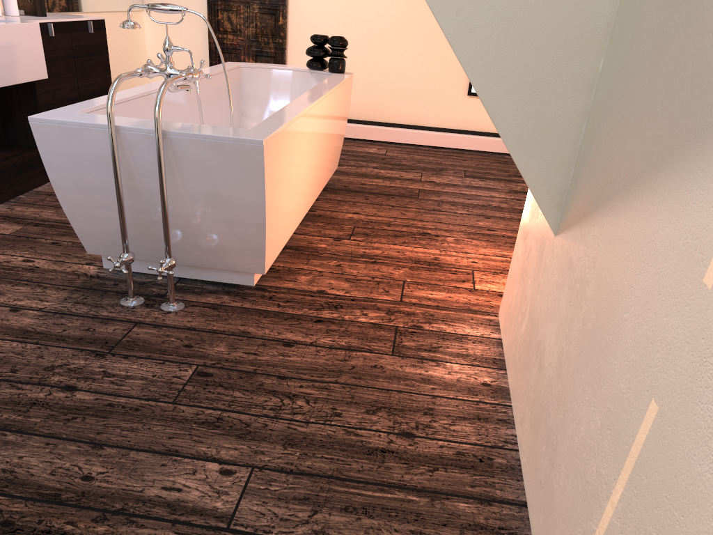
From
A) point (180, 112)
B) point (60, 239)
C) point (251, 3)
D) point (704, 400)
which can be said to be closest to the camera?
point (704, 400)

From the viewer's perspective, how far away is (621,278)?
1.08m

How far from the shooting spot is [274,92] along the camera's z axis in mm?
3914

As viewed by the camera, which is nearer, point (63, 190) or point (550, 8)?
point (550, 8)

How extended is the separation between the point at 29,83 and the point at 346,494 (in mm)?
2952

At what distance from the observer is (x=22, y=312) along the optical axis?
219 cm

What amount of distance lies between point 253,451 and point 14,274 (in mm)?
1456

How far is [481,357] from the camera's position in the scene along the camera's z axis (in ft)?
7.03

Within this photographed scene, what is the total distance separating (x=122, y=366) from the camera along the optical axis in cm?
194

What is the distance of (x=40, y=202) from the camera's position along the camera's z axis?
10.7ft

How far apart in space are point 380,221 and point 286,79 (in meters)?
1.23

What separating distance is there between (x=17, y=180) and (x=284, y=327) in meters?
2.00

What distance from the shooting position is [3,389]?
5.88ft

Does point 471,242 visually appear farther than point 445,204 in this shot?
No

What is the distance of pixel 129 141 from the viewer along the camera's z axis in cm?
205

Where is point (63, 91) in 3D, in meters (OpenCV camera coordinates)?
(-1.69, -1.15, 3.55)

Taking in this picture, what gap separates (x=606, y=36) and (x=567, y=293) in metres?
0.59

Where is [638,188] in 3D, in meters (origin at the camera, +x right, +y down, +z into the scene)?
(0.49, -0.18, 1.07)

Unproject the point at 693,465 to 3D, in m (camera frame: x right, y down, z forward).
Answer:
(0.41, 0.21, 0.75)

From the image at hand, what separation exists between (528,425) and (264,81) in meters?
2.99

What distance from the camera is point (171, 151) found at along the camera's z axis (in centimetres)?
205

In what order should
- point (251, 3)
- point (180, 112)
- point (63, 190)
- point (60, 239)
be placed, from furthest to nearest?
point (251, 3)
point (180, 112)
point (60, 239)
point (63, 190)

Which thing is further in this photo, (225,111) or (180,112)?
(225,111)
